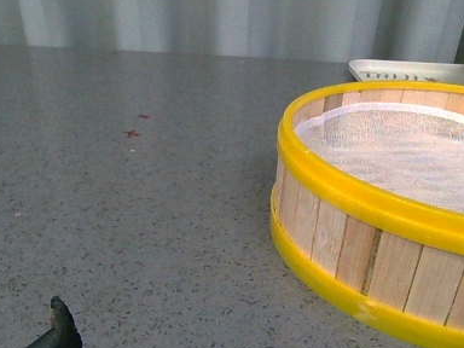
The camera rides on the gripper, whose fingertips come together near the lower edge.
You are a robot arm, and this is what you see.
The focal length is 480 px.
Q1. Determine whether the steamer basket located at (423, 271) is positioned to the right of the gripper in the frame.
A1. Yep

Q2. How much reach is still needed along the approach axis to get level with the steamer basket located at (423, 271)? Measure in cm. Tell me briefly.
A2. About 9.0cm along the axis.

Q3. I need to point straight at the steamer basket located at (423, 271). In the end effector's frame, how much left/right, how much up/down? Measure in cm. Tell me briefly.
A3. It's 7.1cm right and 4.4cm down.

